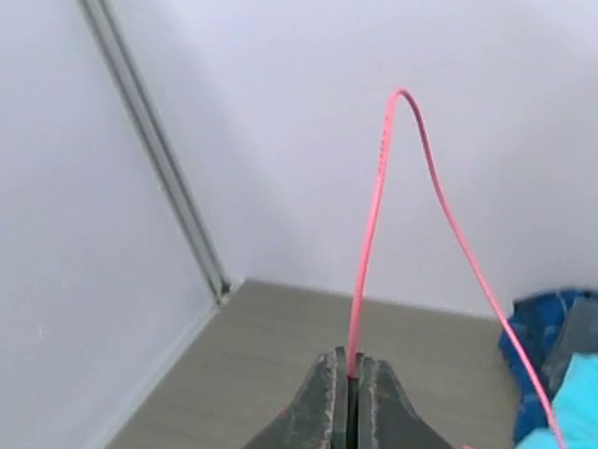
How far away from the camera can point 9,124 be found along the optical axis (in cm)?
86.2

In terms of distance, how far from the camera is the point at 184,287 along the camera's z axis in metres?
1.14

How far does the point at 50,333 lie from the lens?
3.049 feet

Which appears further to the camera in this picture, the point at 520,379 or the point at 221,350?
the point at 221,350

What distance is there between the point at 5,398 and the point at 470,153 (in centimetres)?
66.2

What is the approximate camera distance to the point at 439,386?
0.86 m

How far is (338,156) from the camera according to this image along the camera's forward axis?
2.970 feet

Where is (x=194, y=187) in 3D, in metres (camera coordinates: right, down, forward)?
(-0.163, -0.056, 1.100)

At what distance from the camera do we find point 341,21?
78.2 cm

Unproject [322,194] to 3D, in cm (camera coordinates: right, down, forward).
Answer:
(3.6, -4.1, 96.3)

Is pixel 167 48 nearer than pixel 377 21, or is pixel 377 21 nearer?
pixel 377 21

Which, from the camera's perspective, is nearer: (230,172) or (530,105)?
(530,105)

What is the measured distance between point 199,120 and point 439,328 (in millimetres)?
456

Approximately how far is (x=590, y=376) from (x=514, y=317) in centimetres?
15.0

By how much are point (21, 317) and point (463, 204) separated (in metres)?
0.58

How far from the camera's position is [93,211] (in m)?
0.97

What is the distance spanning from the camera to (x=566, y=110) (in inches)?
27.69
